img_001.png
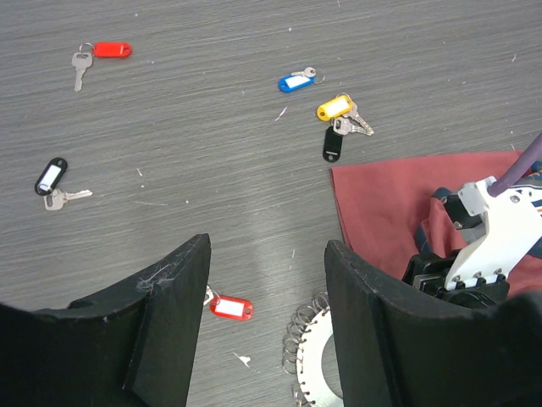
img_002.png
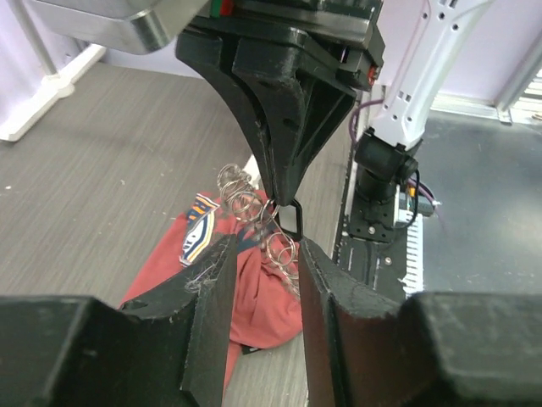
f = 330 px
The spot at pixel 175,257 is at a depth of 20 inches.
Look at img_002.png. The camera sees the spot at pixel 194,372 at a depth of 3 inches.
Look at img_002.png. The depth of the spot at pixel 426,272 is 20 inches.
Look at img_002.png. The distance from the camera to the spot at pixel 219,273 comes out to 4 inches.
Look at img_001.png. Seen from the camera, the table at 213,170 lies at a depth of 16 inches.
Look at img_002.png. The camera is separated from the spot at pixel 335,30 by 4 inches.
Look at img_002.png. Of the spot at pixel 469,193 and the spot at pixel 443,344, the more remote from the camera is the spot at pixel 469,193.
